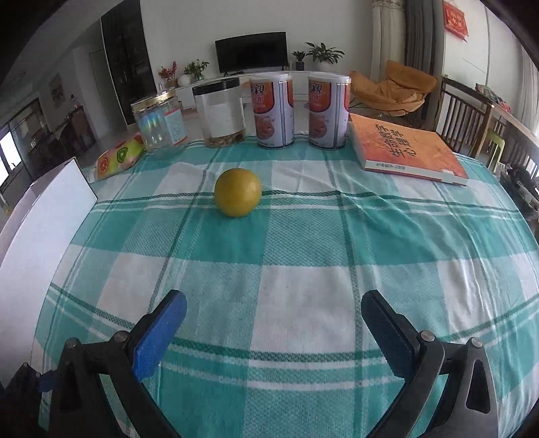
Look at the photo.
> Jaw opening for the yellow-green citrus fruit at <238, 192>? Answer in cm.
5 cm
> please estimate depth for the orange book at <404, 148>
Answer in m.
0.26 m
